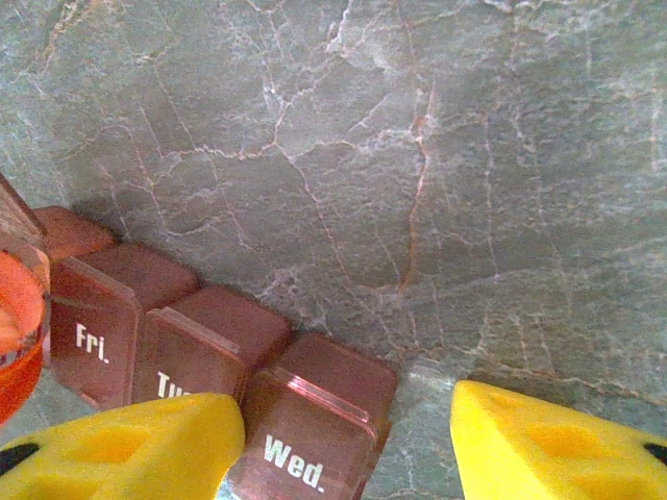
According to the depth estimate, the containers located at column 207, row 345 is 0.09 m from the camera.
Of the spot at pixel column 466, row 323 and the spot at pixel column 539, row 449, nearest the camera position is the spot at pixel column 539, row 449.
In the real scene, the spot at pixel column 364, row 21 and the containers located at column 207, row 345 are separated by 0.07 m, point to point.
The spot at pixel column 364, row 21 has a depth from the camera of 0.08 m.
